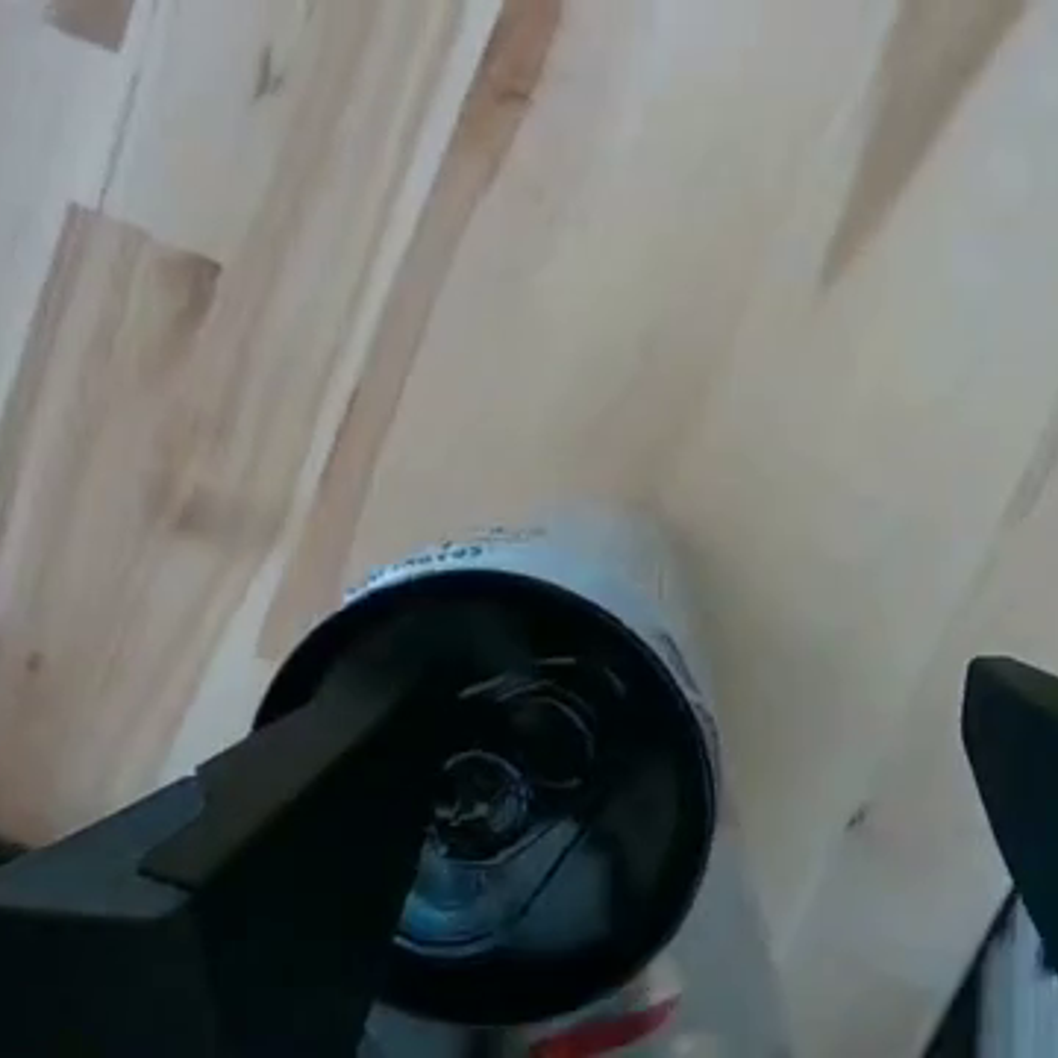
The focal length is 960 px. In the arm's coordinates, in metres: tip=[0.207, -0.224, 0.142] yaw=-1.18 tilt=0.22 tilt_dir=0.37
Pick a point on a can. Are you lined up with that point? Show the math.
Can: pixel (568, 850)
Spot straight below the gripper: (666, 533)
Error right in the image ≈ -0.018 m
Error up in the image ≈ -0.020 m
Image right, in the arm's axes = (cos(yaw), sin(yaw)) = (cos(-1.18), sin(-1.18)) = (0.381, -0.925)
Image up, in the arm's axes = (-sin(yaw), cos(yaw)) = (0.925, 0.381)
Move = error right × image right + error up × image up = -0.018 × (0.381, -0.925) + (-0.020) × (0.925, 0.381) = (-0.025, 0.009) m
New position = tip + move = (0.207, -0.224) + (-0.025, 0.009) = (0.182, -0.215) m
Length of the move = √((-0.025)² + 0.009²) = 0.027 m
Lined up (within 0.02 m)? 0.027 ≥ 0.02, so no
